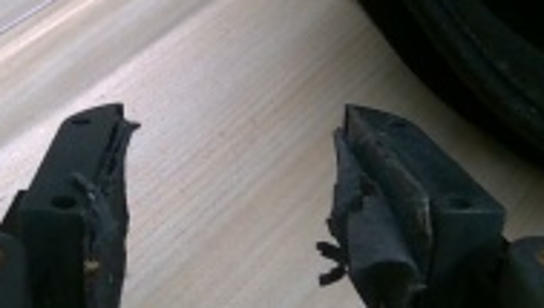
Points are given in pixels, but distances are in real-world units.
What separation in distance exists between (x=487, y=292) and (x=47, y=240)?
0.054m

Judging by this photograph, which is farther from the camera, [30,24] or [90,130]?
[30,24]

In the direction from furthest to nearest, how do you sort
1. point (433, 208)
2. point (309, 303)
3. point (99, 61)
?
point (99, 61)
point (309, 303)
point (433, 208)

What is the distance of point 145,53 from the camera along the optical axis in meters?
0.192

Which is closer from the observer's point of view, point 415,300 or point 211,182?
point 415,300

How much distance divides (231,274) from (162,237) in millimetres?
20

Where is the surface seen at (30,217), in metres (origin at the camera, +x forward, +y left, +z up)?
(0.073, 0.030, -0.008)

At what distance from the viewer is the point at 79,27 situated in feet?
0.629

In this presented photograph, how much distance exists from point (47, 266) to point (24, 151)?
103mm

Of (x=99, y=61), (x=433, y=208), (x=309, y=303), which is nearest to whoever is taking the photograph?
(x=433, y=208)

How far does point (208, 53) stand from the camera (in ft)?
0.649

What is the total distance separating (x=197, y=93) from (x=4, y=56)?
0.060 m

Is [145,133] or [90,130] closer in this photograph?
[90,130]

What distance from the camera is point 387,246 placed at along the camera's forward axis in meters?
0.086

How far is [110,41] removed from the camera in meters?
0.192

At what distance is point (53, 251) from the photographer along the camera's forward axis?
74 millimetres

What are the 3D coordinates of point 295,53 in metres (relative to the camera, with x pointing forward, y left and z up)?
(0.206, -0.007, 0.033)

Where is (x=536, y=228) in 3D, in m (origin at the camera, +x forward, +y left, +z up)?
(0.193, -0.075, -0.021)

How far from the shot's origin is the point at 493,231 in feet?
0.264

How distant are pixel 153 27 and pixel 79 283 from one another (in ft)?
0.448

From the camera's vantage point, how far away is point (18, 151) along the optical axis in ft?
0.546

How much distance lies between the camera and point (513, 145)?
0.206 meters

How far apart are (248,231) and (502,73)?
76 mm
